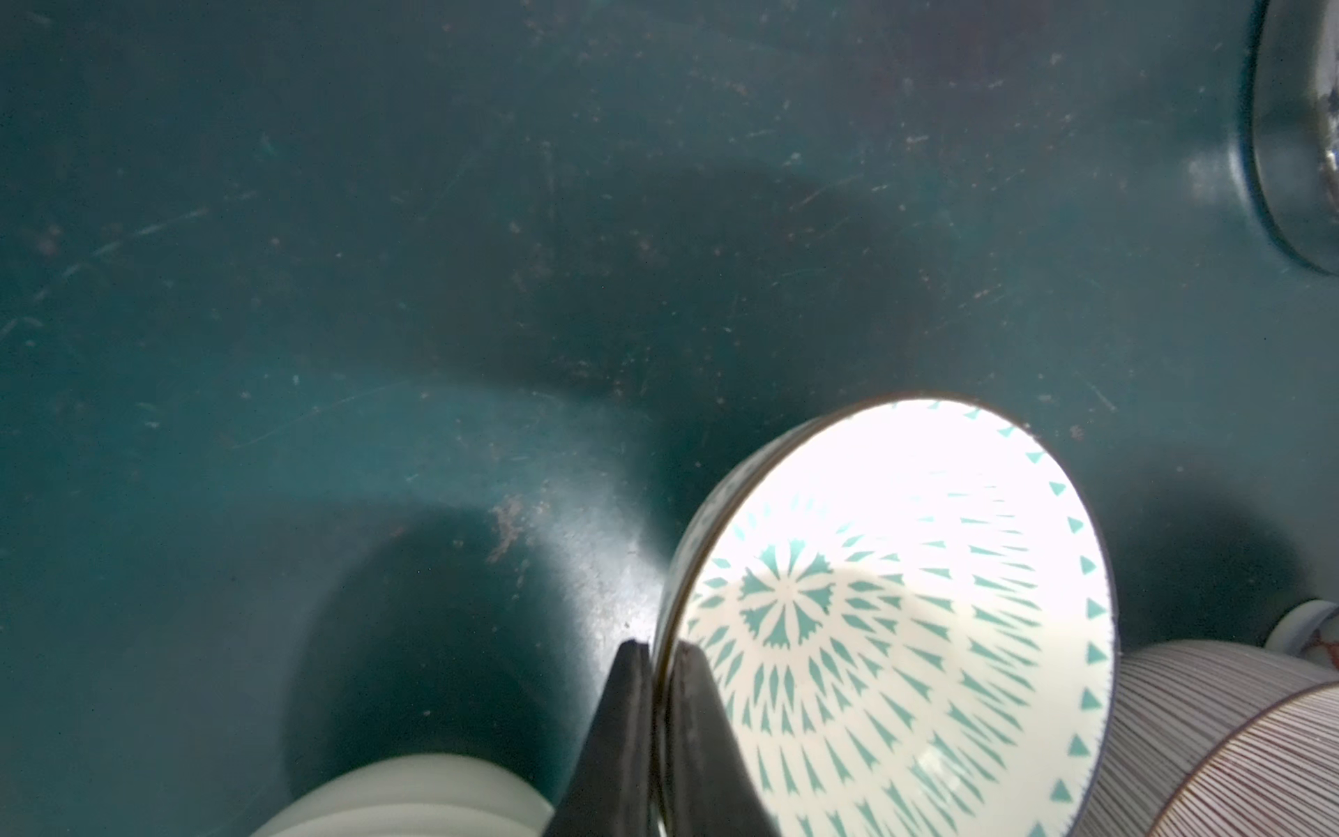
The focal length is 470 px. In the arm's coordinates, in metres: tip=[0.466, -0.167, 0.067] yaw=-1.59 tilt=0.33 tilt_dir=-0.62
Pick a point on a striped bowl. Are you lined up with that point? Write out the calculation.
Striped bowl: pixel (1196, 740)
Where the gripper would land: (632, 548)
Gap right in the picture ≈ 0.162 m
Gap up in the picture ≈ -0.051 m
Picture right, in the arm's axes = (cos(yaw), sin(yaw)) = (cos(-1.59), sin(-1.59)) = (-0.019, -1.000)
Picture up, in the arm's axes = (-sin(yaw), cos(yaw)) = (1.000, -0.019)
Move = gap right * picture right + gap up * picture up = 0.162 * (-0.019, -1.000) + (-0.051) * (1.000, -0.019) = (-0.054, -0.161) m
Goal = tip + move = (0.466, -0.167) + (-0.054, -0.161) = (0.412, -0.328) m
Length of the move = sqrt((-0.054)^2 + (-0.161)^2) = 0.170 m
Lined up (within 0.02 m)? 0.170 >= 0.02, so no
